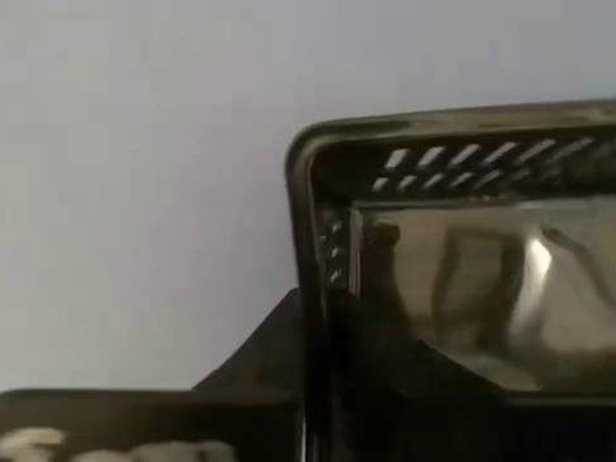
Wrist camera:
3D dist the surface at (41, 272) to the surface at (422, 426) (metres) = 0.143
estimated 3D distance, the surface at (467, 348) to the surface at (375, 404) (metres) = 0.075
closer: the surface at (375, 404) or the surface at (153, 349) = surface at (375, 404)
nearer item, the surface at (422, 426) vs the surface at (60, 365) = surface at (422, 426)
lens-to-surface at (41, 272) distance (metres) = 0.142
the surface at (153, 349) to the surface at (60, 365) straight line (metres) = 0.037
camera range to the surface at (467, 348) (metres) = 0.133
